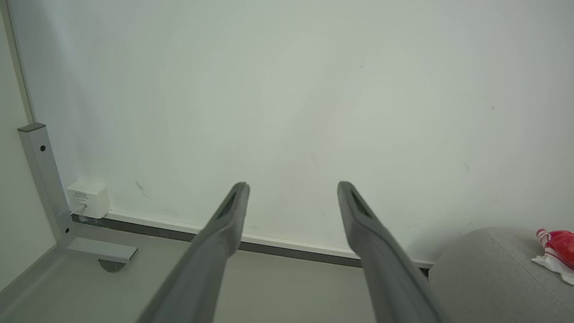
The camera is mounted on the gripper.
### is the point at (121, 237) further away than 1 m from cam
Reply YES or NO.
NO.

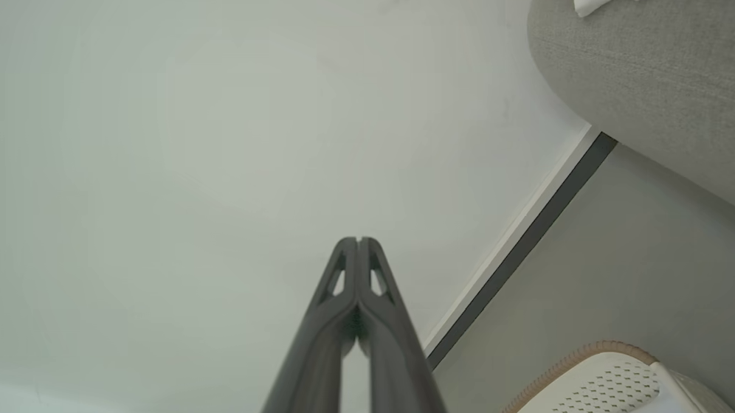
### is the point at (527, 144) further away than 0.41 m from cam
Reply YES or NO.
YES.

